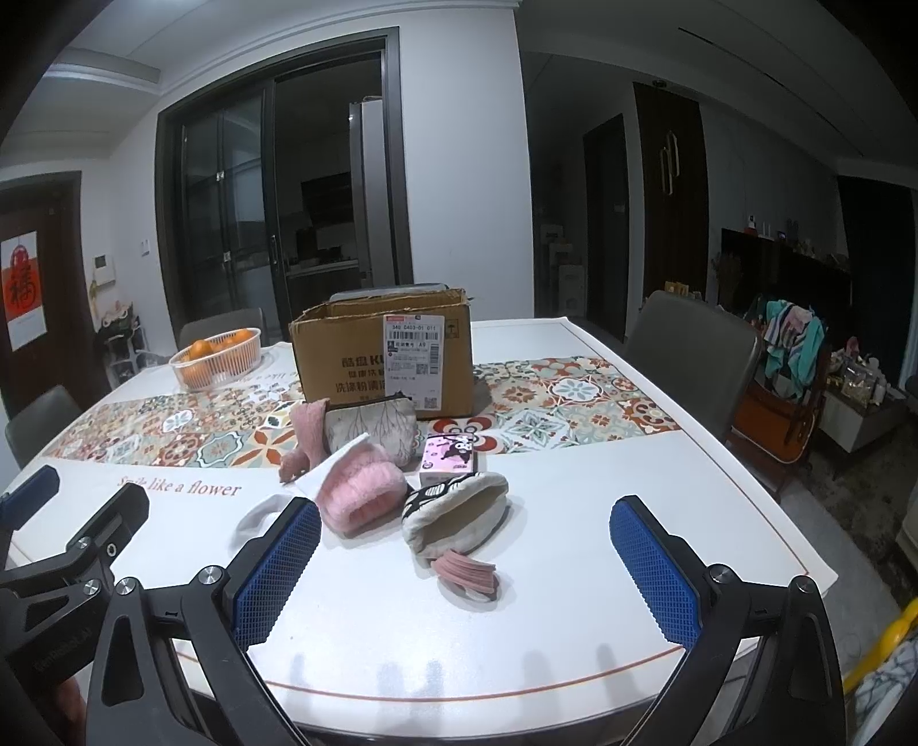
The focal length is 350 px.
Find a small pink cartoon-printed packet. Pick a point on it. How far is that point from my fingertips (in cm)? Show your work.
Where the fingertips would meet: pixel (467, 492), depth ≈ 12.9 cm
Small pink cartoon-printed packet: pixel (447, 457), depth ≈ 35.1 cm
Ahead = object depth − fingertip depth = 35.1 − 12.9 = 22.2 cm
Right of the fingertips ≈ -1.8 cm
Down from the fingertips ≈ 2.5 cm
Straight-line distance = √(ahead² + right² + down²) = √(22.2² + (-1.8)² + 2.5²) = 22.4 cm
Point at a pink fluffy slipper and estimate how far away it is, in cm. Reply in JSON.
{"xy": [365, 485], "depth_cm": 28.7}
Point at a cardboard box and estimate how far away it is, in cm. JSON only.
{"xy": [342, 353], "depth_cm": 42.6}
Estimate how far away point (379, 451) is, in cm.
31.7
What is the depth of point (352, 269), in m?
3.367
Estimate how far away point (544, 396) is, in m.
0.521
